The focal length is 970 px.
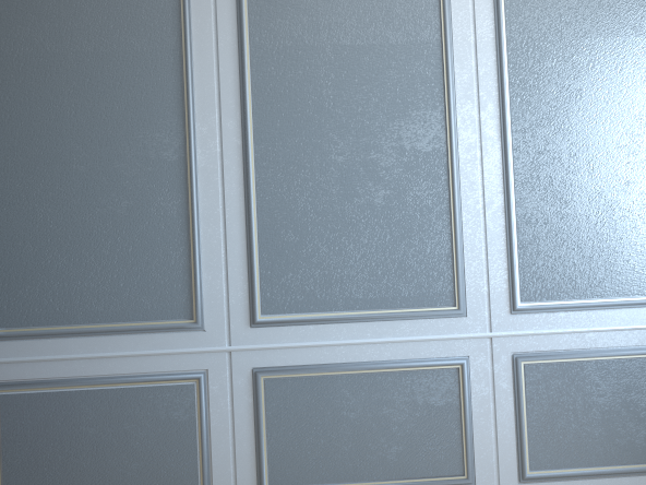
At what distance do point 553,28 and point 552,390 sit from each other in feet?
4.74

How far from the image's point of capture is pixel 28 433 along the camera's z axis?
12.0ft

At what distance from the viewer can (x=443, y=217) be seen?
151 inches

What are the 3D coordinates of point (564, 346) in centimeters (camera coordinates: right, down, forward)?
(96, 41, 387)

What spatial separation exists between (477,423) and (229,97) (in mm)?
1602

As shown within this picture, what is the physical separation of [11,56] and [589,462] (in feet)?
9.05

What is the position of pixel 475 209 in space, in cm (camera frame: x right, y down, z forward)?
(60, -13, 384)

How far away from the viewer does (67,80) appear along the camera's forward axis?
3701mm

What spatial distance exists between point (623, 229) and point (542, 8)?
95 cm

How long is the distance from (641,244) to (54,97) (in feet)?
7.83

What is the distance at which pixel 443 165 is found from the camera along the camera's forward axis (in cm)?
384

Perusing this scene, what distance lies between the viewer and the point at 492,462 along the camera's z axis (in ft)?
12.6

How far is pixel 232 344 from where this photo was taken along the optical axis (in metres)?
3.74

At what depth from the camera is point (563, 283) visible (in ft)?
12.7

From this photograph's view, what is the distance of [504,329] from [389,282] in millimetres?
497

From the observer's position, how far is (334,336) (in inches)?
149

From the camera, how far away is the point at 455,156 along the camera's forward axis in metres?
3.83

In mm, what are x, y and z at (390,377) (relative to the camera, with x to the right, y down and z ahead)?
(262, 526, 3795)
